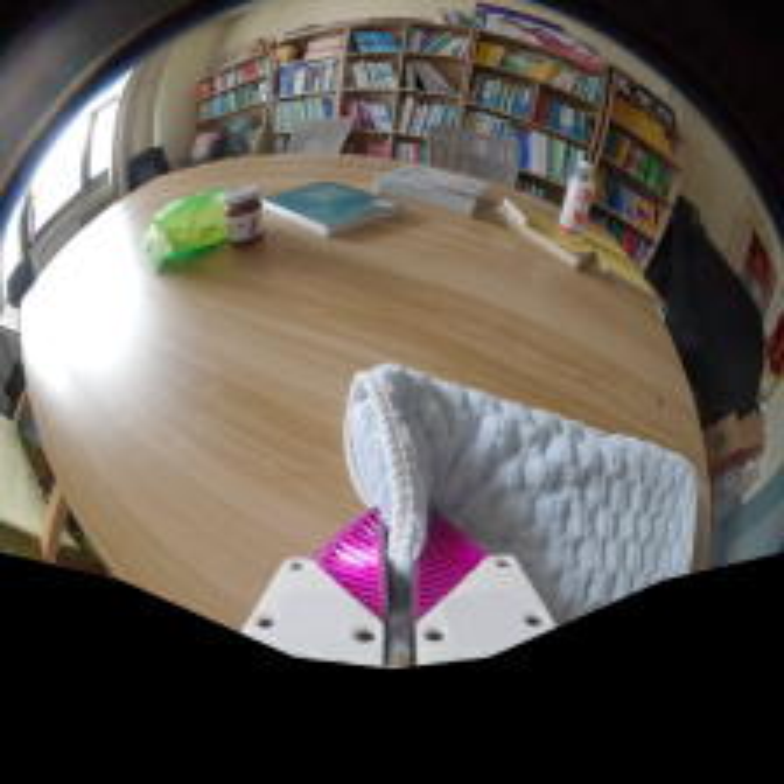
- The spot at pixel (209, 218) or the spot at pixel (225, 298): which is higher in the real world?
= spot at pixel (209, 218)
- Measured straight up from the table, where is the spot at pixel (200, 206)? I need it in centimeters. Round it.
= 7
